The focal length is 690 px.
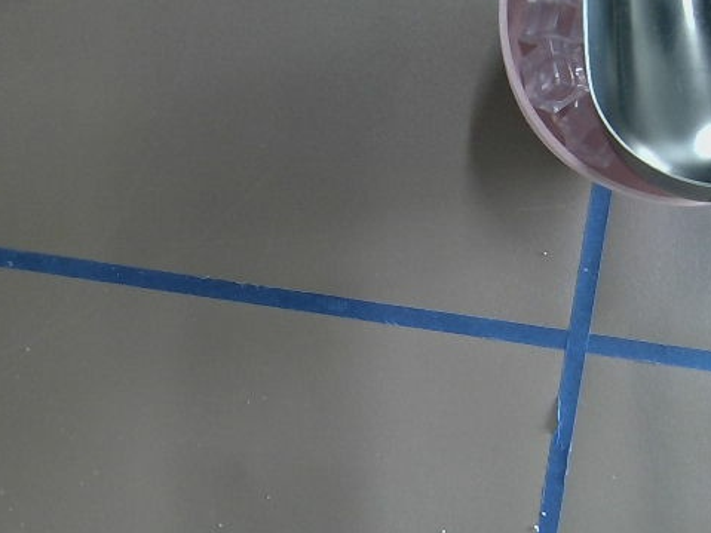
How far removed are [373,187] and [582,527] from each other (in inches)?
7.84

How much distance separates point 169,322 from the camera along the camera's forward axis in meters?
0.351

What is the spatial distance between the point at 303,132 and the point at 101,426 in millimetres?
181

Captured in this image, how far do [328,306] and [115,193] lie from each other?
0.399 ft

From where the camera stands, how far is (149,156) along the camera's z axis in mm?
351

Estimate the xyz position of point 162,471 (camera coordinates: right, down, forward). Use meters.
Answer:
(-0.098, 0.104, 0.351)

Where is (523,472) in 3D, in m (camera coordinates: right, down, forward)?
(0.084, 0.103, 0.336)

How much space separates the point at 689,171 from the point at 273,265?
0.194 meters

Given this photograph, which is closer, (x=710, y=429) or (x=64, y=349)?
(x=710, y=429)

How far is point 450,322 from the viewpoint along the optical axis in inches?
13.35

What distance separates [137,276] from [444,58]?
188mm

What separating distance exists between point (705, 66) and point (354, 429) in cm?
22.4

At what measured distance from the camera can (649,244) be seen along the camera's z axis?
33.1cm

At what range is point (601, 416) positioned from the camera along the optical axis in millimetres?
333

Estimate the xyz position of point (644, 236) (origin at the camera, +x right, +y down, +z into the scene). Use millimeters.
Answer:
(142, -15, 332)

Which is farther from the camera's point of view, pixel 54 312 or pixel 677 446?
pixel 54 312

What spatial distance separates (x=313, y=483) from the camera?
34.5 centimetres

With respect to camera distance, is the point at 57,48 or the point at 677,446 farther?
the point at 57,48

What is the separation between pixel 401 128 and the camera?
0.341m

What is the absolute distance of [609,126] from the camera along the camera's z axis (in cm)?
23.9

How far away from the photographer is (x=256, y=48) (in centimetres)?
34.6
